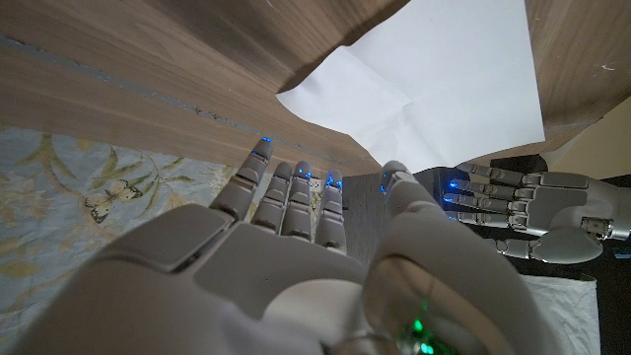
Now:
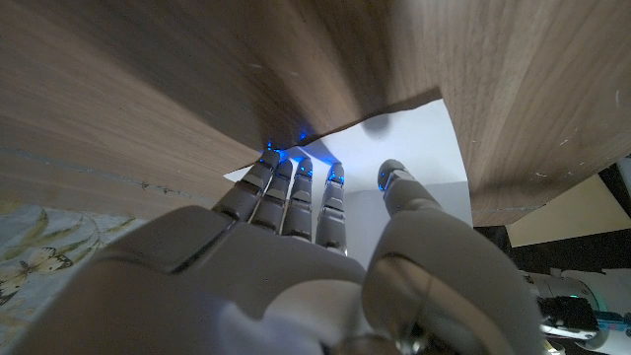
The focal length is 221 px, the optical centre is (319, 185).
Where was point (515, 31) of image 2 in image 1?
out of view
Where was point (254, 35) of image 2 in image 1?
out of view
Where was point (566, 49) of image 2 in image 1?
out of view
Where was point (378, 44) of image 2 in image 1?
out of view
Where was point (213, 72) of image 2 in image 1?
out of view
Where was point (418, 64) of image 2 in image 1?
out of view
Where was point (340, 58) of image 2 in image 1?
out of view
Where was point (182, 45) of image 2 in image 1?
out of view
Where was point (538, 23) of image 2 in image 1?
out of view
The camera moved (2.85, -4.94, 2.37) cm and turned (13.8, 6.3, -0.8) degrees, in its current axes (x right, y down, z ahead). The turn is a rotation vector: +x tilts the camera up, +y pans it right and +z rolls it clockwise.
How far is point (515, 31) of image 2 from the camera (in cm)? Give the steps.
Match in image 1: out of view, so can't triangulate
Depth ≈ 7.7 cm
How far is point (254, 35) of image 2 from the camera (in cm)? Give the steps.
Match in image 1: out of view, so can't triangulate
Depth ≈ 7.6 cm
